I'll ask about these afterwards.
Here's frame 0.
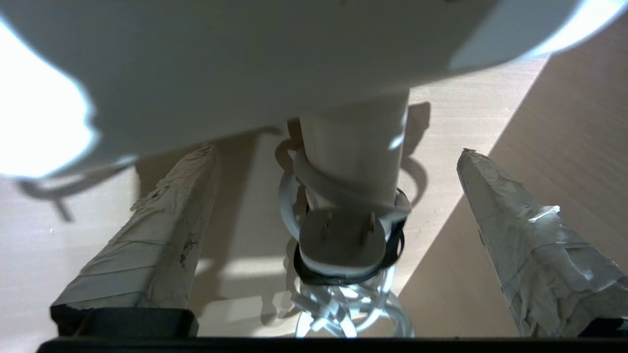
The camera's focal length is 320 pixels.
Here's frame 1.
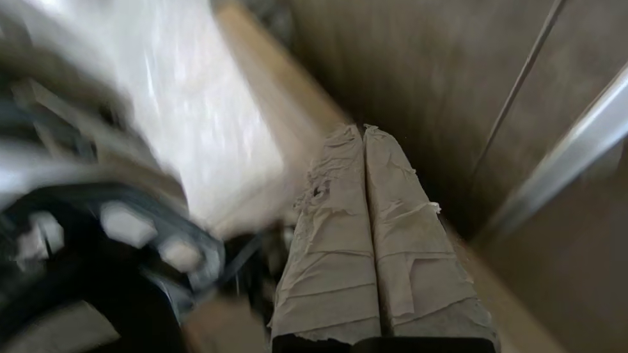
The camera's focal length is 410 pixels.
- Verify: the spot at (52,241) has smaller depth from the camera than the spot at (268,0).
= Yes
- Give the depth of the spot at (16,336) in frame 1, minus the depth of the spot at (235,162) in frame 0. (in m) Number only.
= 0.057
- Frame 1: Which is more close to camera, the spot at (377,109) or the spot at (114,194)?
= spot at (114,194)
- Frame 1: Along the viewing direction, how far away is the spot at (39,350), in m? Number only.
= 0.199
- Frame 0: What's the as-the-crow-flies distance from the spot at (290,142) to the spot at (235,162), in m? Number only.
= 0.028
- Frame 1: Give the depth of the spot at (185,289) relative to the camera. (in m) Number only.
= 0.280
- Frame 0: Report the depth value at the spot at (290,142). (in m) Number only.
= 0.155
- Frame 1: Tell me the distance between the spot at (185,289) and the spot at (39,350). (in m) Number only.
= 0.092
